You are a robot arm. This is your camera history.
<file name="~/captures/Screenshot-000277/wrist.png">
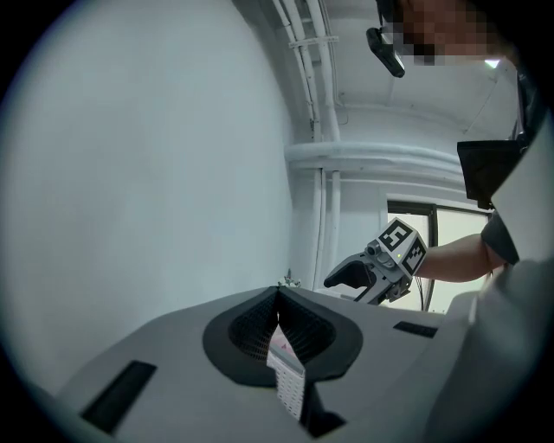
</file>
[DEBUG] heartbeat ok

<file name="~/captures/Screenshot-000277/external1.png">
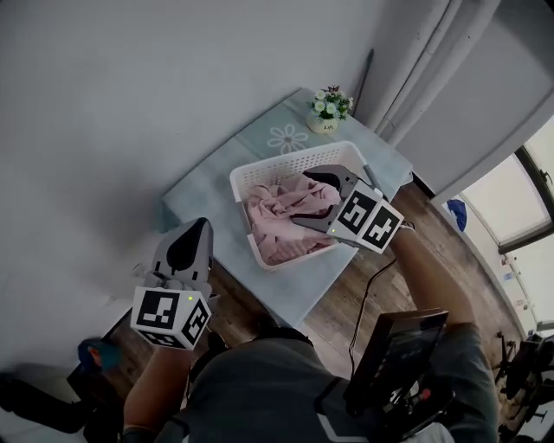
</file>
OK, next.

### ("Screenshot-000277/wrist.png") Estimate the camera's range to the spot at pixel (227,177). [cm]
Approx. 56.1 cm

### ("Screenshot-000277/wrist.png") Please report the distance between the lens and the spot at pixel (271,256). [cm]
Approx. 108.3 cm

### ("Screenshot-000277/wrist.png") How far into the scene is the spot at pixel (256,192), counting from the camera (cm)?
Approx. 80.8 cm

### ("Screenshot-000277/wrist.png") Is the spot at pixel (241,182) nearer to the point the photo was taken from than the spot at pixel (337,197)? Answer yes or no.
Yes

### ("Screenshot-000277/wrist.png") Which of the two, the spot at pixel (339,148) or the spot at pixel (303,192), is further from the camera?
The spot at pixel (303,192)

